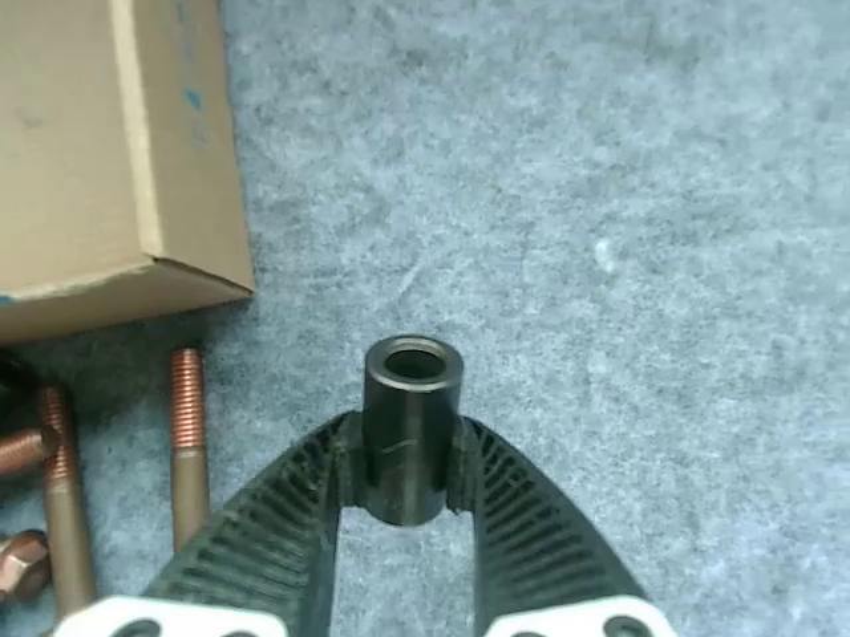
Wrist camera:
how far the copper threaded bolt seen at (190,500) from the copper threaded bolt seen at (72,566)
3.6cm
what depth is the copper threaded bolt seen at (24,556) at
16.0cm
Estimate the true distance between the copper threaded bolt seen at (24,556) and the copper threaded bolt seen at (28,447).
2.9cm
